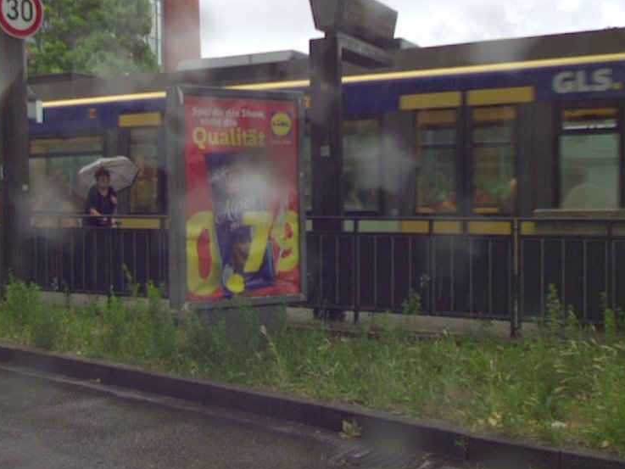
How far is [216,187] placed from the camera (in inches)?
284

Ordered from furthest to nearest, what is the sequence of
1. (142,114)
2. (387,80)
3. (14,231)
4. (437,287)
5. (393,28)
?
1. (14,231)
2. (142,114)
3. (387,80)
4. (393,28)
5. (437,287)

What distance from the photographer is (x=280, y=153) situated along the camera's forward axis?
7.56 m

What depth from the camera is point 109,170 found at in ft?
35.8

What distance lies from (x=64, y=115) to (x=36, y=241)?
3598 mm

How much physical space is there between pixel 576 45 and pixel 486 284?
12.1 feet

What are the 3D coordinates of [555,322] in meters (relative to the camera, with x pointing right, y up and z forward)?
(1.73, -0.61, 6.43)

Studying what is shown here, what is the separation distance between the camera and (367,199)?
10.6 meters

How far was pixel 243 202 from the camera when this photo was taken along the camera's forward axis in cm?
739

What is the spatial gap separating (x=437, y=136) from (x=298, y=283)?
11.3 feet

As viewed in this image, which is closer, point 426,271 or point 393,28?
point 426,271

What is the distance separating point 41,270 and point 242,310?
3.31 m

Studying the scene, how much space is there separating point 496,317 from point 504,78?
3569 millimetres

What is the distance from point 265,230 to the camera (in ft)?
24.6

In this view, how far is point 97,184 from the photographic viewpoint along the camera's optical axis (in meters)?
10.6

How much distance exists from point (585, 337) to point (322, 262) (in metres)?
2.36

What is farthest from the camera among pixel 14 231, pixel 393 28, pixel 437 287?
pixel 14 231

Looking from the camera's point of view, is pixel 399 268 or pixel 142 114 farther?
pixel 142 114

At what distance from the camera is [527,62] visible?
9.90m

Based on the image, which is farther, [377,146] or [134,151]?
[134,151]

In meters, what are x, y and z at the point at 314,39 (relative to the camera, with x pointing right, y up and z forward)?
(0.00, 1.85, 8.23)

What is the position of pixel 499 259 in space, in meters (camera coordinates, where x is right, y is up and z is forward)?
(1.56, -0.20, 7.51)

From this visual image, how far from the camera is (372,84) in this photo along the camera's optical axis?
10547 millimetres
